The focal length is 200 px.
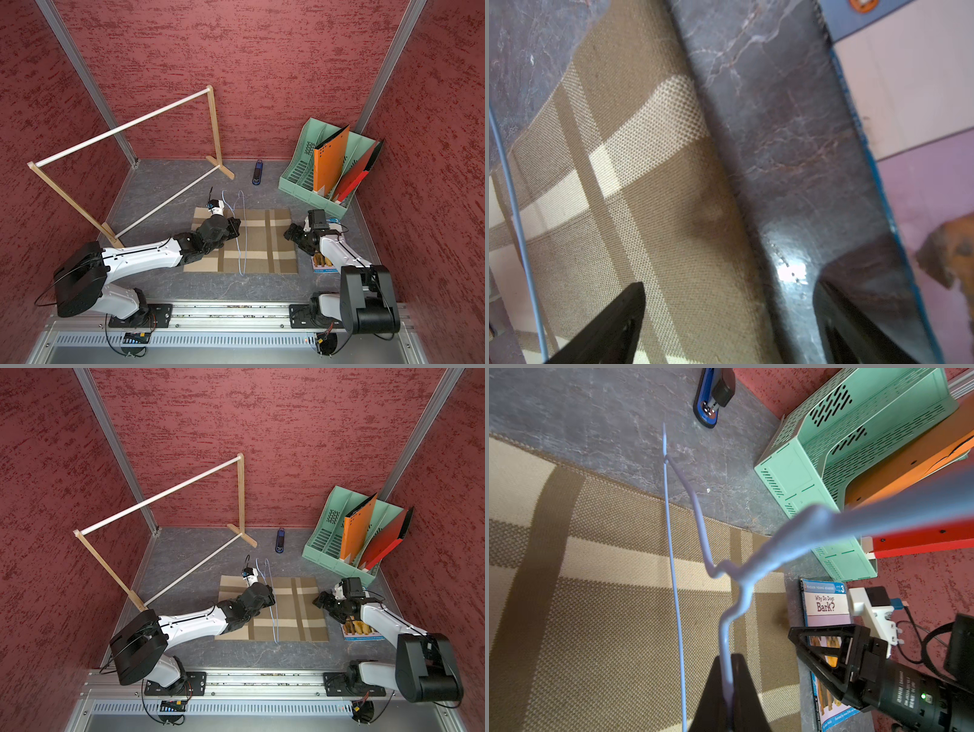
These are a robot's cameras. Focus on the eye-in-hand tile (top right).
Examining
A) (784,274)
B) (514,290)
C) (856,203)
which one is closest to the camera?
(856,203)

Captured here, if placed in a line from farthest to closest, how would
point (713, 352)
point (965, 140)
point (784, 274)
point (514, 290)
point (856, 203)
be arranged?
point (514, 290) > point (713, 352) > point (784, 274) > point (856, 203) > point (965, 140)

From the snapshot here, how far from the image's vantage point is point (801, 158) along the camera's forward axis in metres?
0.09

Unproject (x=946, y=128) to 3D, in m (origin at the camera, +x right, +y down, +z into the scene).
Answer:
(0.065, -0.015, 0.063)

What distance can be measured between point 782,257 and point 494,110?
34.8 cm

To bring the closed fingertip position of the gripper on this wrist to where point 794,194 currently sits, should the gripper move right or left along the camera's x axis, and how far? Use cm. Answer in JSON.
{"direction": "right", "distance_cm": 3.1}

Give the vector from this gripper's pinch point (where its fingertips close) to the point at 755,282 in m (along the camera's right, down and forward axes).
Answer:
(0.014, -0.003, 0.007)

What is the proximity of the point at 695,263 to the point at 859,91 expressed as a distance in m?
0.11

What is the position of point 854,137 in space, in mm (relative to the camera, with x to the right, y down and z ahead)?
(47, -16, 80)

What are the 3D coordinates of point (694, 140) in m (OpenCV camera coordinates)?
(-0.019, -0.019, 0.101)

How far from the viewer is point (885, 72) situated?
0.220 feet

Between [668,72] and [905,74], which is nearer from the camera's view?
[905,74]

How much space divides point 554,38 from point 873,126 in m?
0.23

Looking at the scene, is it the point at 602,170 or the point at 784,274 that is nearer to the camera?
the point at 784,274

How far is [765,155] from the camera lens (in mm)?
97

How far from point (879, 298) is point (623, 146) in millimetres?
153

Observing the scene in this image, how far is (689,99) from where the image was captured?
101mm

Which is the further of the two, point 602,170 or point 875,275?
point 602,170

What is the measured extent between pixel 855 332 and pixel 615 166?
149mm

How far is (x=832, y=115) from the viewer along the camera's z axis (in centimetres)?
8.2

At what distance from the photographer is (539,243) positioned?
21.7 cm

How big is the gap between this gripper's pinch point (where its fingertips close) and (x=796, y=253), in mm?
38

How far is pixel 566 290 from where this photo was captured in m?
0.21

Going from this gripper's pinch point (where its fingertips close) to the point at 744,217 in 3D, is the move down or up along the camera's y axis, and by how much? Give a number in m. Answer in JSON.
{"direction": "up", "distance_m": 0.032}

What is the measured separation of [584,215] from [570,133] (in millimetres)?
61

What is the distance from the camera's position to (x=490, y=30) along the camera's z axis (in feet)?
0.66

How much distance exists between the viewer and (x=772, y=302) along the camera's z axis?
111 millimetres
